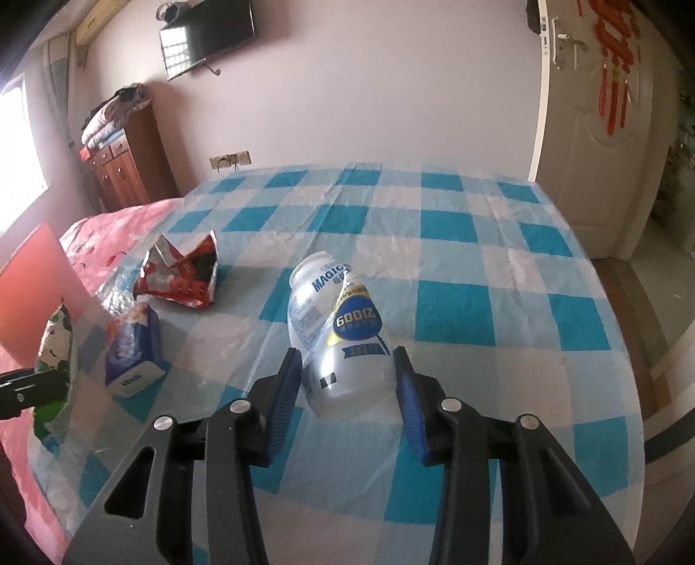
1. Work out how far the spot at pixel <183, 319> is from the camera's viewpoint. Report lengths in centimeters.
approx. 19.6 cm
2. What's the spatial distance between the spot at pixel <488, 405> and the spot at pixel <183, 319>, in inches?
approx. 9.3 in
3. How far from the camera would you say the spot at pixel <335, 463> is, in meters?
approx. 0.118 m
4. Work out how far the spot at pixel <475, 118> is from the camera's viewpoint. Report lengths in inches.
approx. 38.6 in
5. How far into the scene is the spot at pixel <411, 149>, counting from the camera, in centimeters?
approx. 119.8 cm
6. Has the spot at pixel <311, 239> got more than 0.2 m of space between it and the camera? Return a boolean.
true
